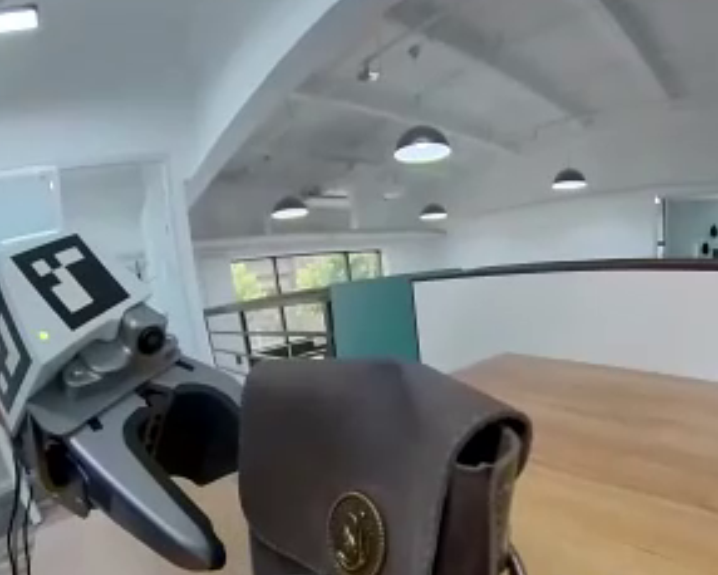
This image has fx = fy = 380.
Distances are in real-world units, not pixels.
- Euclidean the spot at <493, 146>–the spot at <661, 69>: 2.66 m
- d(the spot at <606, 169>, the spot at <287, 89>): 5.33 m
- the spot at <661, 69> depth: 3.70 m
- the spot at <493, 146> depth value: 5.81 m
